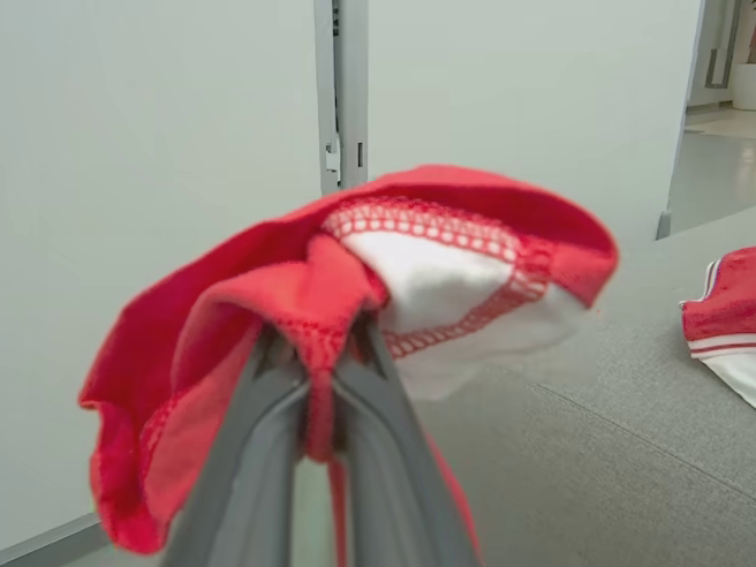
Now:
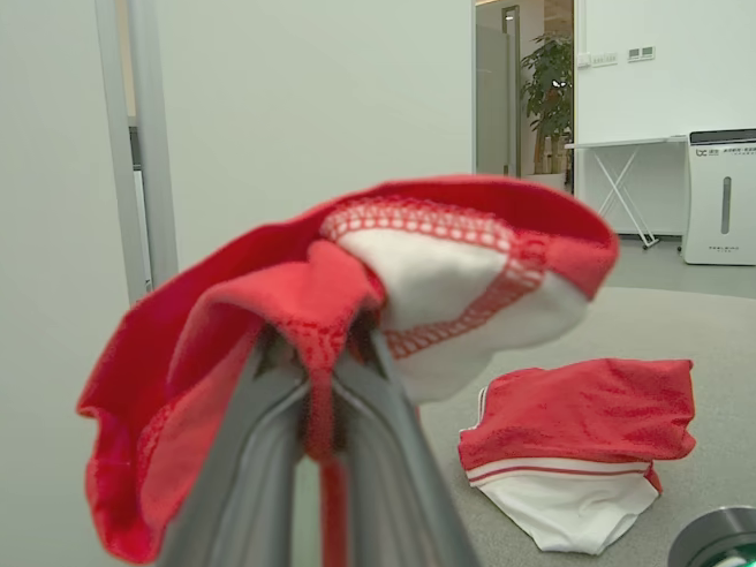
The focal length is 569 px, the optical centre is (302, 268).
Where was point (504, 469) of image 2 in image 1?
[737, 344]
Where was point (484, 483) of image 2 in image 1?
[710, 356]
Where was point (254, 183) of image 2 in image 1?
[450, 33]
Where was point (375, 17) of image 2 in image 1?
out of view
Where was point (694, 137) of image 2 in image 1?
out of view
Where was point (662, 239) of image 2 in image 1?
out of view
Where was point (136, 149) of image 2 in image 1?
out of view
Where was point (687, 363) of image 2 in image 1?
out of view
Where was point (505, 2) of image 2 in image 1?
out of view
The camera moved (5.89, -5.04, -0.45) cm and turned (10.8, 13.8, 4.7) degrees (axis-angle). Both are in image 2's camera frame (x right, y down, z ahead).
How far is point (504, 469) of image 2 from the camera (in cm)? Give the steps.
In image 1: (737, 344)
Lens distortion: too large to triangulate
Depth by eye ~ 48.8 cm
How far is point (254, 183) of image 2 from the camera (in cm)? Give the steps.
In image 1: (450, 33)
Lens distortion: small
Corrected for the turn = (450, 33) rotated by (-10.8, -13.8, -4.7) degrees = (292, 151)
Shift in x = 292 - 254 = 38 px
Pixels from centre = 292 - 302 = -10 px
Depth = (focal length * move right - pixels from centre * move ahead) / shift = (569 * 5.89 - (-10) * (-0.45)) / 38 = (3351.41 - 4.5) / 38 = 3346.91 / 38 = 88.1 cm
